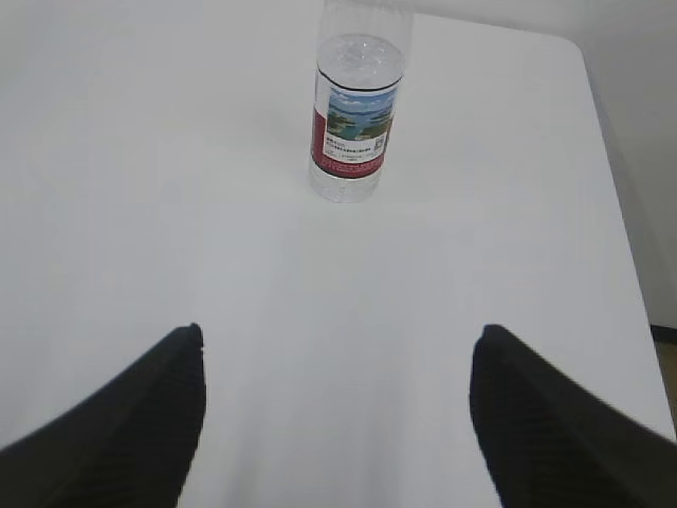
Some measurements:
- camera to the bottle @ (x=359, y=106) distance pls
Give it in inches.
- Maybe 14.0 in.
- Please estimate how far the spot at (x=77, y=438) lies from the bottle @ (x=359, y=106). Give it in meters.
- 0.310 m
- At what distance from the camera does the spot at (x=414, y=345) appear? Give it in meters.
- Looks like 0.375 m.
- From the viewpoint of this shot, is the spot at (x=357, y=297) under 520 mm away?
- yes
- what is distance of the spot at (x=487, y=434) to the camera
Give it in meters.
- It's about 0.107 m away.
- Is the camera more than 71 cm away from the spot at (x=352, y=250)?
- no
